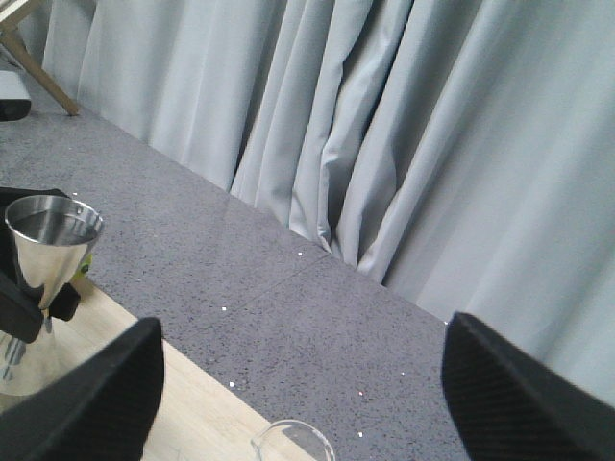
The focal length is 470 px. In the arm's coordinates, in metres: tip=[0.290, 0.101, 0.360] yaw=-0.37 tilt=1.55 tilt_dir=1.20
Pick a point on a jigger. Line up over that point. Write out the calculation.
Jigger: pixel (48, 250)
Going straight down, the gripper lands: below the image
Error right in the image ≈ -0.120 m
Error up in the image ≈ 0.123 m
Image right, in the arm's axes = (cos(yaw), sin(yaw)) = (cos(-0.37), sin(-0.37)) = (0.932, -0.362)
Image up, in the arm's axes = (-sin(yaw), cos(yaw)) = (0.362, 0.932)
Move = error right × image right + error up × image up = -0.120 × (0.932, -0.362) + 0.123 × (0.362, 0.932) = (-0.067, 0.158) m
New position = tip + move = (0.290, 0.101) + (-0.067, 0.158) = (0.223, 0.259) m
Distance to move = √((-0.067)² + 0.158²) = 0.172 m
Lined up to begin with (within 0.02 m)? 0.172 ≥ 0.02, so no
